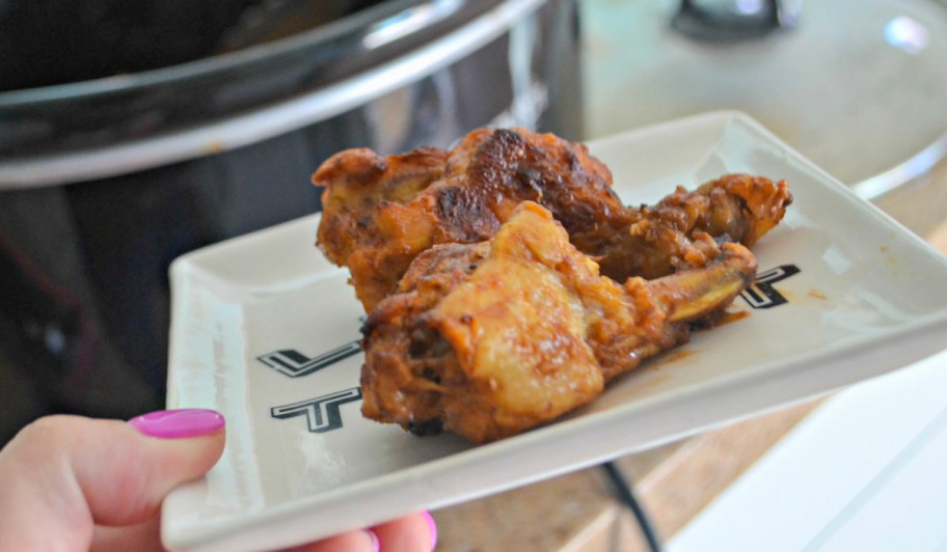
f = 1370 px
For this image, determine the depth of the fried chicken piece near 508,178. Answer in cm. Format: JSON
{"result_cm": 27.1}
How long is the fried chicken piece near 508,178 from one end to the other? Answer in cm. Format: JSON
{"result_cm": 9.0}
